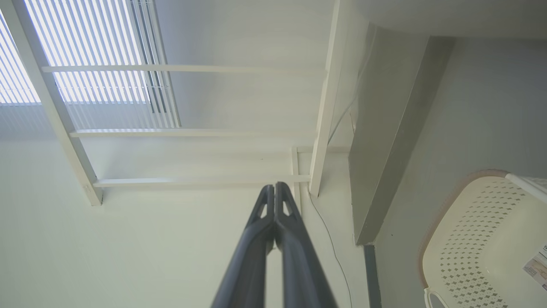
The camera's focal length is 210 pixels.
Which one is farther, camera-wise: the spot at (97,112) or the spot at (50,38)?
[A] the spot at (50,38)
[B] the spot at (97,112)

B

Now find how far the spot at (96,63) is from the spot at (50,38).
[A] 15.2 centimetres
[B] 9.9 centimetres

A

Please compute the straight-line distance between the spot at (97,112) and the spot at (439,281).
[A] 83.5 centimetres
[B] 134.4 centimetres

B

